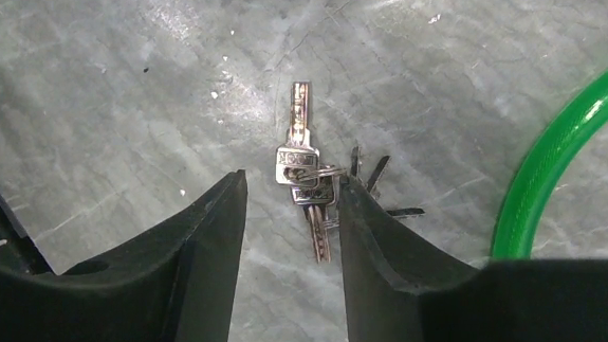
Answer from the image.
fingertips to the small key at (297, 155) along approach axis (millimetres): 26
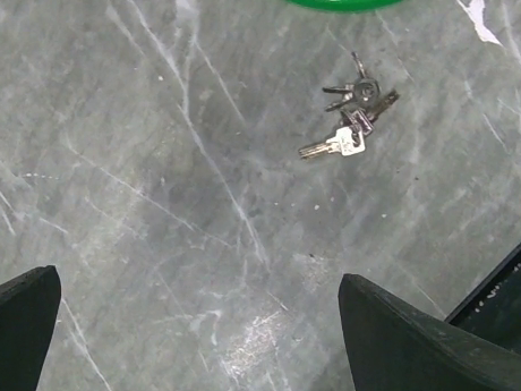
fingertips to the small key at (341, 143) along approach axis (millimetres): 153
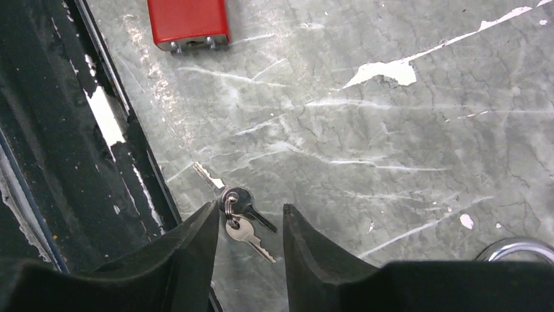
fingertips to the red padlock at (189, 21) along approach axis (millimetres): 53
